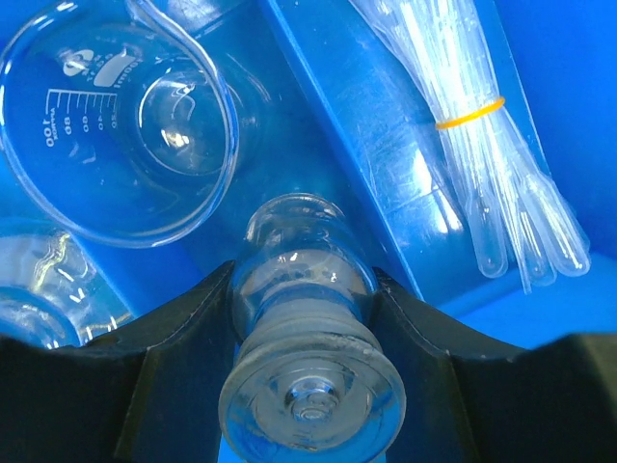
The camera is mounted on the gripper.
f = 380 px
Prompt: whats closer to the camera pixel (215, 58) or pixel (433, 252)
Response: pixel (215, 58)

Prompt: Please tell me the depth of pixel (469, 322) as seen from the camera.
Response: 6.6 inches

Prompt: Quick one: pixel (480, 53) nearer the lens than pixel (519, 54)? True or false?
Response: true

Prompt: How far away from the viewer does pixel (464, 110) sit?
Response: 5.2 inches

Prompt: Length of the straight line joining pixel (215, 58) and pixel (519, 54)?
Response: 4.8 inches

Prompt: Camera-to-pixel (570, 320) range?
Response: 5.6 inches

